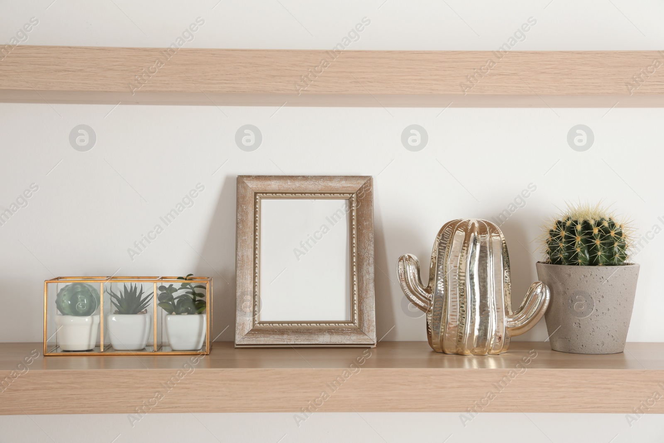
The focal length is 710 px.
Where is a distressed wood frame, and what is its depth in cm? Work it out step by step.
Location: (252, 263)
Edge pixels: (304, 175), (305, 345)
Apparent size = √((305 - 304)² + (345 - 175)²) = 170 px
True size ≈ 22.4 cm
Distance = focal length × true size / apparent size = 710 × 22.4 / 170 = 93.6 cm
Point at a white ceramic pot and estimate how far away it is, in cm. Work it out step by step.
Location: (77, 332)
Edge pixels: (56, 333), (98, 331)
Apparent size = √((98 - 56)² + (333 - 331)²) = 42 px
True size ≈ 5.3 cm
Distance = focal length × true size / apparent size = 710 × 5.3 / 42 = 89.6 cm
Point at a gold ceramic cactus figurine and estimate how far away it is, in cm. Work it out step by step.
Location: (470, 292)
Edge pixels: (435, 237), (507, 347)
Apparent size = √((507 - 435)² + (347 - 237)²) = 131 px
True size ≈ 16.3 cm
Distance = focal length × true size / apparent size = 710 × 16.3 / 131 = 88.3 cm
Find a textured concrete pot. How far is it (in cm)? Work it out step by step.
Location: (589, 307)
Edge pixels: (587, 267), (591, 353)
Apparent size = √((591 - 587)² + (353 - 267)²) = 86 px
True size ≈ 10.8 cm
Distance = focal length × true size / apparent size = 710 × 10.8 / 86 = 89.2 cm
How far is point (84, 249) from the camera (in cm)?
96.9
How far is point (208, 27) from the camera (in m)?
0.97
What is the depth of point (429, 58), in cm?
85.4
